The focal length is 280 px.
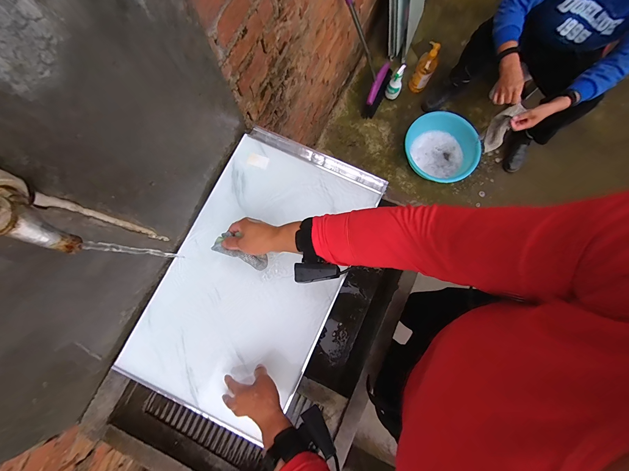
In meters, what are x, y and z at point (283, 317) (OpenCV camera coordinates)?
(-0.069, 0.185, 0.622)

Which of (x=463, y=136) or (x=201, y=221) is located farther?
(x=463, y=136)

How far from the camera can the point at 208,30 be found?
1.507 ft

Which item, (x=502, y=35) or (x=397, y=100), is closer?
(x=502, y=35)

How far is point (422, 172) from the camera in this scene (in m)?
1.442

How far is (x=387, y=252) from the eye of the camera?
36.1 cm

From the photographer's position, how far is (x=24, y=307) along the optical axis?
367 mm

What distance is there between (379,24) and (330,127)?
51.8 centimetres

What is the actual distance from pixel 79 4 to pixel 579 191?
2.085 metres

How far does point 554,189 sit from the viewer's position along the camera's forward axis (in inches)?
59.46

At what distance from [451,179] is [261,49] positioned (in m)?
1.221

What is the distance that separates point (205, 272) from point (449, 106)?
1640mm

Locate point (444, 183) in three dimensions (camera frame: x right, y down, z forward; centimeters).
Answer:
(70.0, -28.2, 148.7)

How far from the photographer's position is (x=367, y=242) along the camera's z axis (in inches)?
14.77

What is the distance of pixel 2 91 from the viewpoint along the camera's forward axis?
250 millimetres

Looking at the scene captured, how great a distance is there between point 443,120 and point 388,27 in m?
0.532

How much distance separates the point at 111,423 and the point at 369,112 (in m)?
1.655

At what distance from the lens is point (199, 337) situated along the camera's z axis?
0.598 m

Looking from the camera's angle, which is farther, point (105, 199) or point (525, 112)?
point (525, 112)

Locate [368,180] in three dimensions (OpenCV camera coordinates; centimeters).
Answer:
(12.9, -13.2, 65.5)

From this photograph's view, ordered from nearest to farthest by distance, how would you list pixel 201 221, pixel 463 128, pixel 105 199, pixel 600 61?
pixel 105 199, pixel 201 221, pixel 600 61, pixel 463 128

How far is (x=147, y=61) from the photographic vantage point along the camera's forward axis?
37.2 centimetres

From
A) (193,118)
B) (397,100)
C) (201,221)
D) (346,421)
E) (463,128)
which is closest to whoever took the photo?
(193,118)
